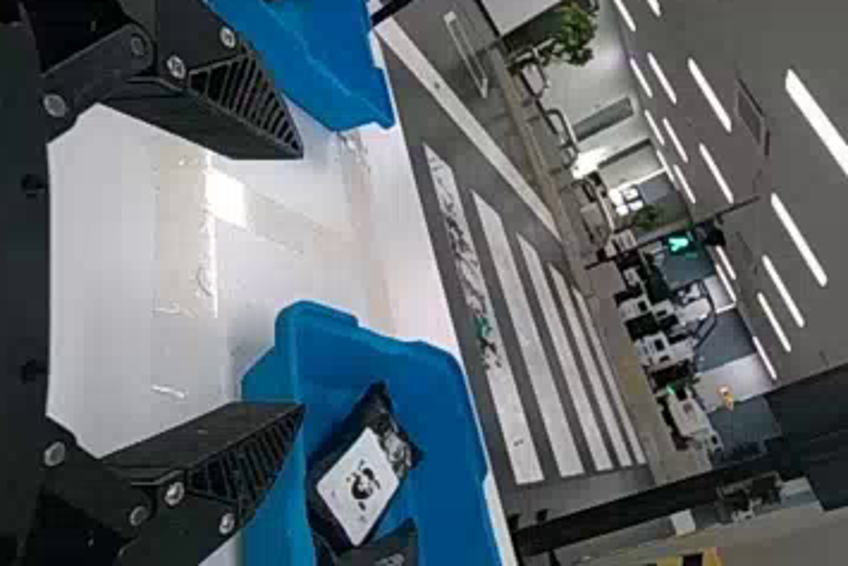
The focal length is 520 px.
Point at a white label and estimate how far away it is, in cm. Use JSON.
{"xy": [357, 488], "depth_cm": 37.7}
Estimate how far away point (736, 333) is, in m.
8.77
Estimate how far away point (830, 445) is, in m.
1.36
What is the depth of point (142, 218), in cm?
35.4
